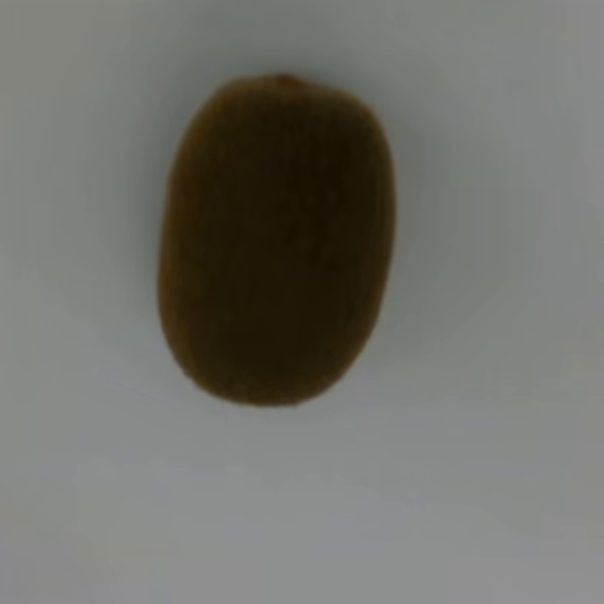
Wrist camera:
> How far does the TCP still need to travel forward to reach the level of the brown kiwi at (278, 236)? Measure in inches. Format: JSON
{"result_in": 3.6}
